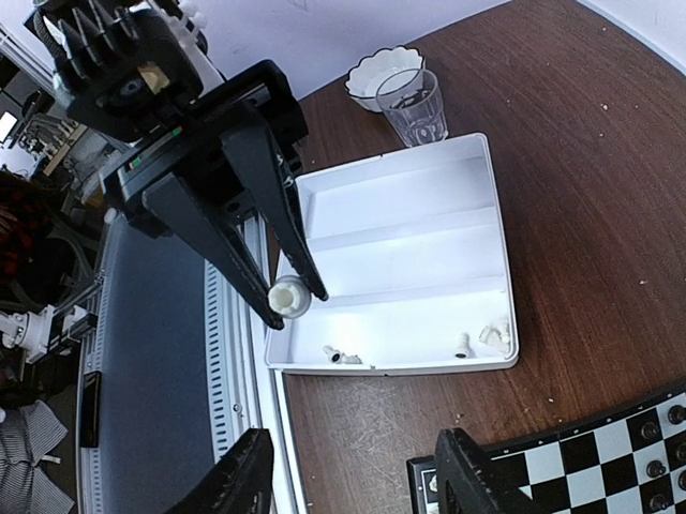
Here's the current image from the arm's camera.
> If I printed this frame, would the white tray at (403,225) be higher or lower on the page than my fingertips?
In the frame, the white tray at (403,225) appears higher than the fingertips.
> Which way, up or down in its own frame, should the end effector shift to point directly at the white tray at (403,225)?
The gripper should go down.
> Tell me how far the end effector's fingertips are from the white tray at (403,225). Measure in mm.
Estimated at 361 millimetres.
